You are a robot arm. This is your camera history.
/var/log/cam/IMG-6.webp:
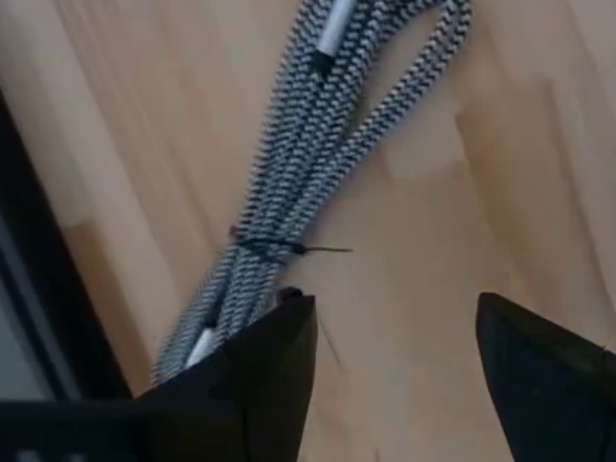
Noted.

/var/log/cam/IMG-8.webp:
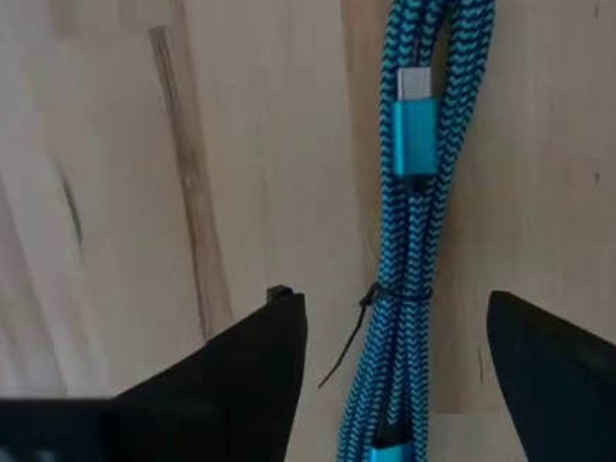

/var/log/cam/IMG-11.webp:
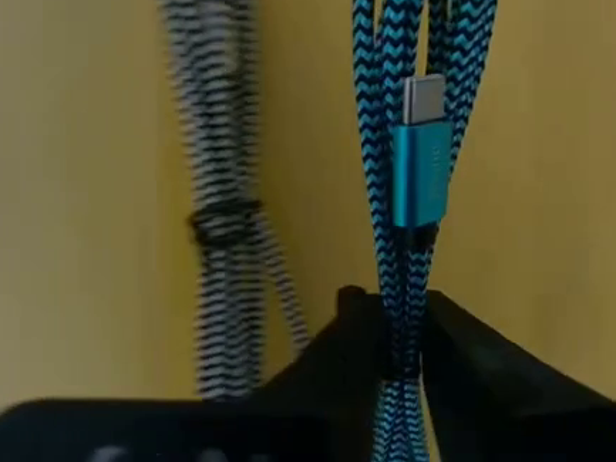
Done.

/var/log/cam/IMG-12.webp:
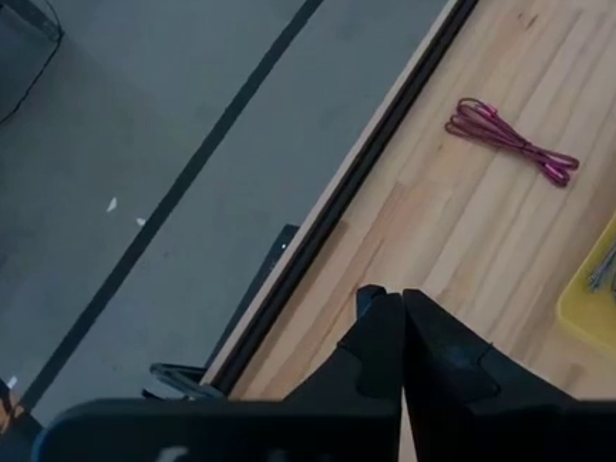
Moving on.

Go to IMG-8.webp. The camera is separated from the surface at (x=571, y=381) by seven centimetres.
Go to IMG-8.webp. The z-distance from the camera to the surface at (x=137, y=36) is fourteen centimetres.
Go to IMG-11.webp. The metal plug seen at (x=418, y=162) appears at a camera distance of eight centimetres.
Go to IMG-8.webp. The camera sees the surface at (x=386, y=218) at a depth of twelve centimetres.
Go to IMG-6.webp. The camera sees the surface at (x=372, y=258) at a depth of fourteen centimetres.
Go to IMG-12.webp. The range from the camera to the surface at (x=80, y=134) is two hundred eight centimetres.
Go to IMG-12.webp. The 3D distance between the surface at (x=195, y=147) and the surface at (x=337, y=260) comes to one hundred forty centimetres.
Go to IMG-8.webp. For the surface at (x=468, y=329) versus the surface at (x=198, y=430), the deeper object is the surface at (x=468, y=329).
